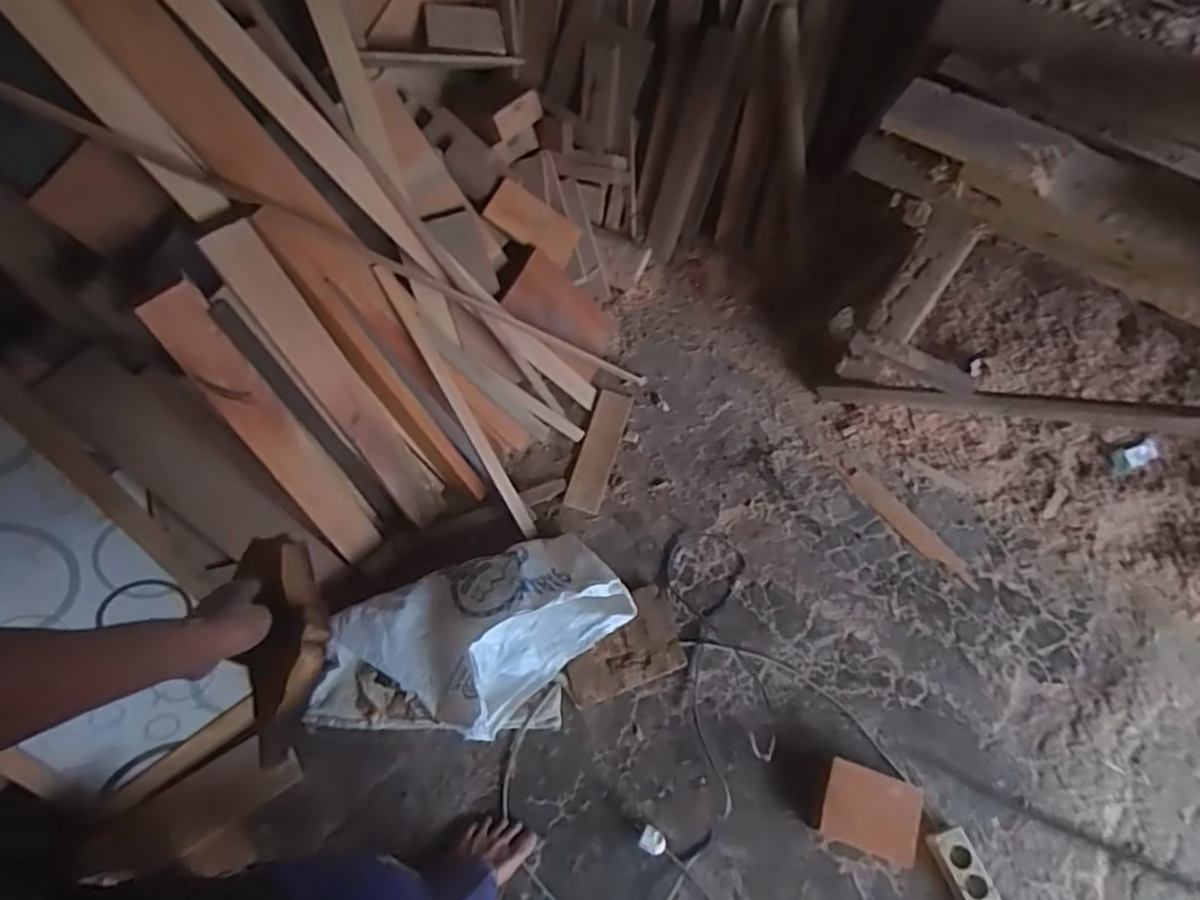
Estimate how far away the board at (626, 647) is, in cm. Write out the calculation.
Opposite edges: (563, 673), (676, 625)
Actual size ~ 23.7 cm
Size in pixels = sqrt((676 - 563)**2 + (673 - 625)**2) = 123 px
Focal length ~ 670 px
Distance from the camera = focal length * actual size / size in pixels = 670 * 23.7 / 123 = 129.1 cm
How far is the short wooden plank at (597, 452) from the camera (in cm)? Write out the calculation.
Opposite edges: (615, 392), (579, 511)
Actual size ~ 28.3 cm
Size in pixels = sqrt((615 - 579)**2 + (511 - 392)**2) = 124 px
Distance from the camera = focal length * actual size / size in pixels = 670 * 28.3 / 124 = 152.9 cm
